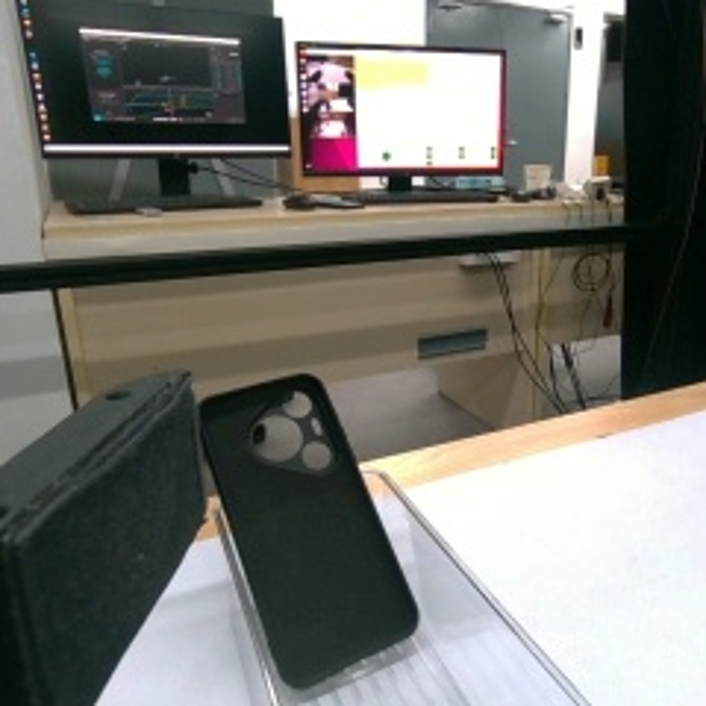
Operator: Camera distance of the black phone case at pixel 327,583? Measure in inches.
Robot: ~13.4 in
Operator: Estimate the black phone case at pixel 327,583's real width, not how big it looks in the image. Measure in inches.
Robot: ~3.0 in
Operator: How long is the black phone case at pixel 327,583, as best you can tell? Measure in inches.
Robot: ~6.4 in
